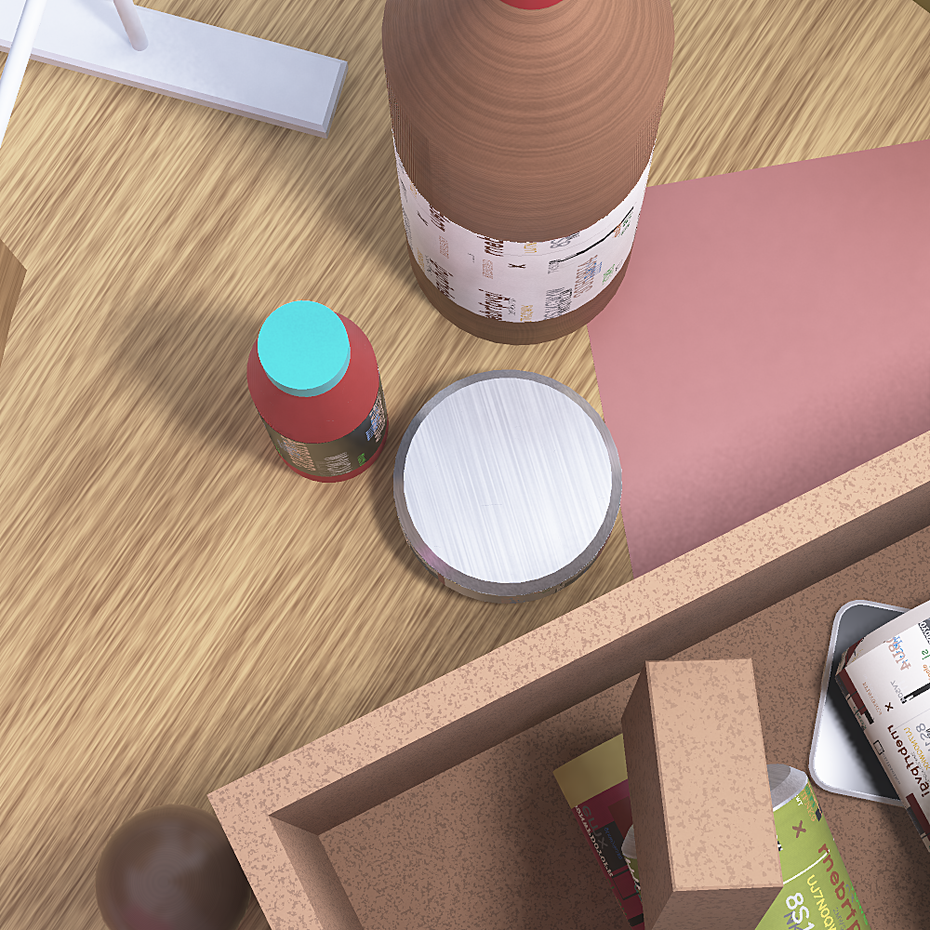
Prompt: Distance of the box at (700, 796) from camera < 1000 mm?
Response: Yes

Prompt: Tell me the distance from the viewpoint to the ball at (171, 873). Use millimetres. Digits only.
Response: 898

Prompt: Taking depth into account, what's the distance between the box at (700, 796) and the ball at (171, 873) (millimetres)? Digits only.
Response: 226

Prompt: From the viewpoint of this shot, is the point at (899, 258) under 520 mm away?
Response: No

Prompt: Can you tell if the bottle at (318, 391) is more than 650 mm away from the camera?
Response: Yes

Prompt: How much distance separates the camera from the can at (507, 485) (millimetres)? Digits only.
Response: 942

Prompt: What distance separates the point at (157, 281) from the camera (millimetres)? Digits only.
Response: 993

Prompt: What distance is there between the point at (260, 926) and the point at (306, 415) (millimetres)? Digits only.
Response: 207

